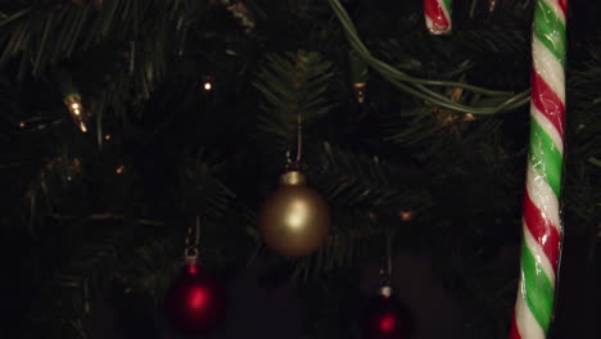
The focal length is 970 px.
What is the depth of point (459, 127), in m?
0.407
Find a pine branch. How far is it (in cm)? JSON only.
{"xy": [292, 93], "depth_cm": 40.2}
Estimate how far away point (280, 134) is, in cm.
41.6
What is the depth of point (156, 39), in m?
0.378
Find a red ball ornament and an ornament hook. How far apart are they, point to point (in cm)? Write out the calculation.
Red ball ornament: pixel (194, 302), depth ≈ 41.5 cm
Ornament hook: pixel (387, 271), depth ≈ 48.9 cm
Gap in the image plane ≈ 8.9 cm
Depth gap = 48.9 - 41.5 = 7.4 cm
Straight-line distance = sqrt(gap in the image plane^2 + depth gap^2) = sqrt(8.9^2 + 7.4^2) = 11.6 cm
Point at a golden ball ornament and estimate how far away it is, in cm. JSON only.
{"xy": [294, 217], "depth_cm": 39.4}
